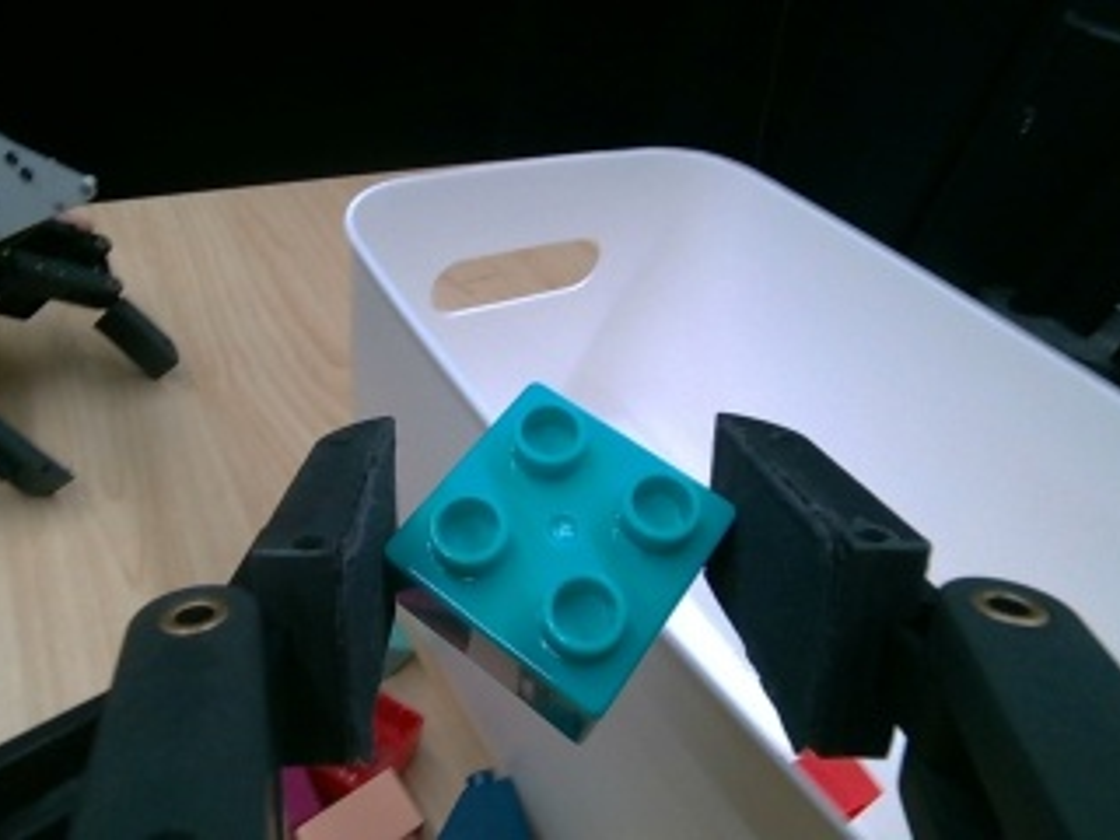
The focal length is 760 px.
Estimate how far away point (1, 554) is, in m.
0.300
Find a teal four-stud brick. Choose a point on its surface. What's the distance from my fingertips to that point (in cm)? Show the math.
Where the fingertips would meet: at (552, 464), depth ≈ 11.2 cm
Teal four-stud brick: at (558, 547), depth ≈ 9.0 cm
Ahead = object depth - fingertip depth = 9.0 - 11.2 = -2.2 cm
Right of the fingertips ≈ -0.1 cm
Down from the fingertips ≈ 0.9 cm
Total distance = sqrt(ahead^2 + right^2 + down^2) = sqrt((-2.2)^2 + (-0.1)^2 + 0.9^2) = 2.4 cm
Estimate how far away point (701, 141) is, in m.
1.594
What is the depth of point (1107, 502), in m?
0.231
